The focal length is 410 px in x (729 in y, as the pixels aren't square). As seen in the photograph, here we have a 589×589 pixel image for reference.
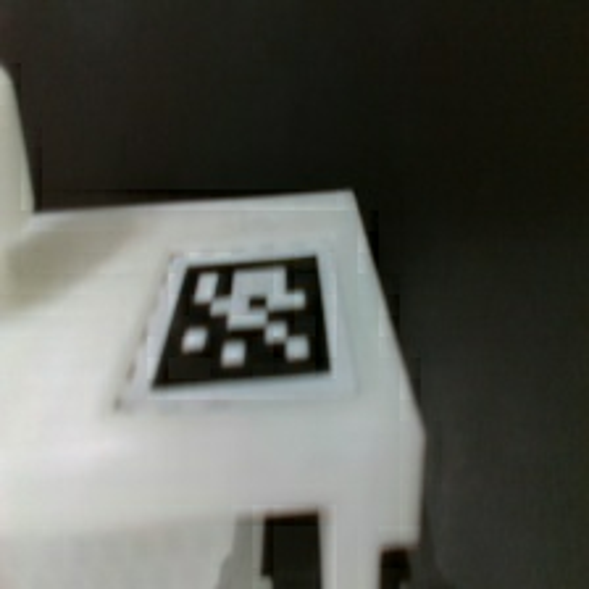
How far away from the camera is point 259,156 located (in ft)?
0.28

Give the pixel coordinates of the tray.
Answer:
[159,435]

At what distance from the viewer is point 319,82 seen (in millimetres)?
83

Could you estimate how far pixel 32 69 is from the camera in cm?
8.1

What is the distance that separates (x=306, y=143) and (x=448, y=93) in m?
0.03

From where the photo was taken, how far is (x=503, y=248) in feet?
0.30

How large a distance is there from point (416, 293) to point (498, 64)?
30 millimetres

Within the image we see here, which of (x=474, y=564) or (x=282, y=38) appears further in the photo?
(x=474, y=564)

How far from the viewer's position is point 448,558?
10.6 centimetres

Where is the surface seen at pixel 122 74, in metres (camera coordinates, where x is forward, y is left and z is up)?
(0.082, 0.035, 0.024)

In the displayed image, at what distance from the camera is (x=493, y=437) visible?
3.92 inches

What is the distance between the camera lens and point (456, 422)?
0.10 meters

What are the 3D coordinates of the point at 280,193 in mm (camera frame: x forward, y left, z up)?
(87, 4, 11)

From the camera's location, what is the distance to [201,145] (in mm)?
85

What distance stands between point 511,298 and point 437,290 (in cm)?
1.7

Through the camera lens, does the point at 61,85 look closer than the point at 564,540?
Yes

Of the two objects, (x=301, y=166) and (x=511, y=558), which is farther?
(x=511, y=558)

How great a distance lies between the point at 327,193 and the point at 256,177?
1.5 cm
